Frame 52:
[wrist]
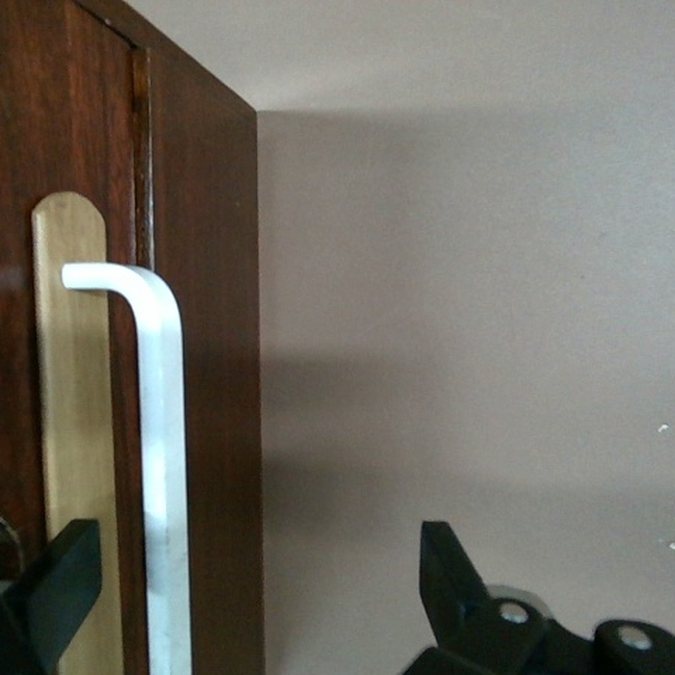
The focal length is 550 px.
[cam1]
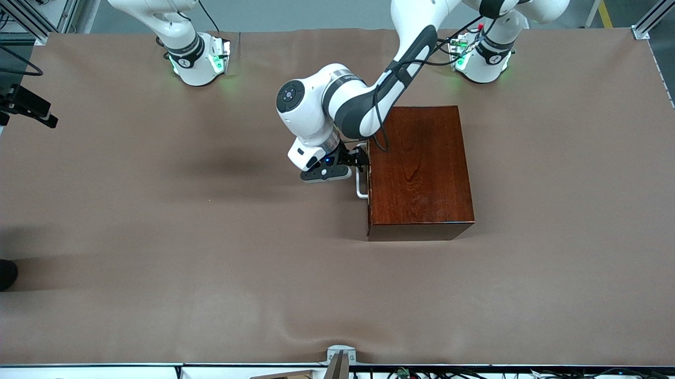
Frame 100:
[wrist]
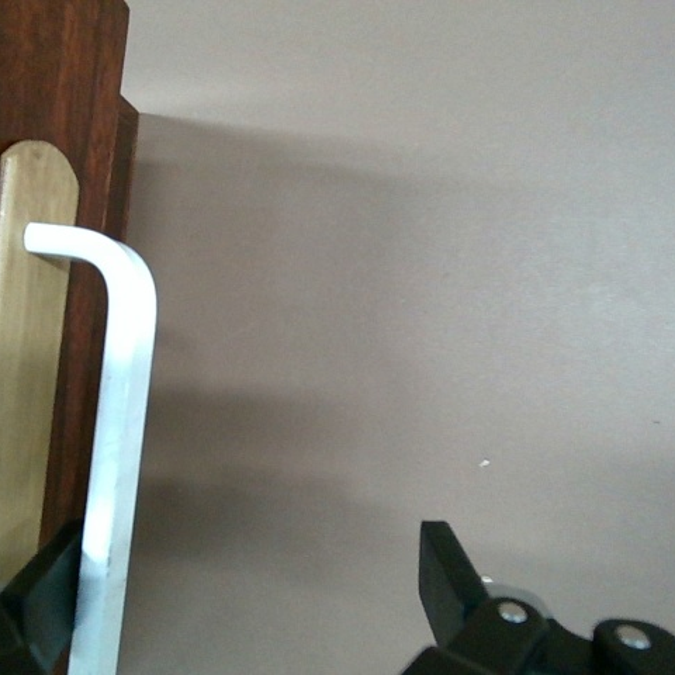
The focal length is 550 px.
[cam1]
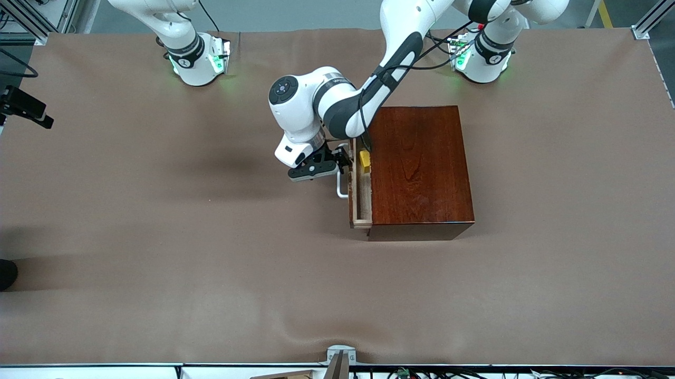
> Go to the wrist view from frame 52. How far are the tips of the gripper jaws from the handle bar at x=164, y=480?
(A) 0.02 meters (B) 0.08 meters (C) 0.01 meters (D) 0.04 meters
(D)
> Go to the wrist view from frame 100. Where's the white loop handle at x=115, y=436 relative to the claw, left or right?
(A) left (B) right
(A)
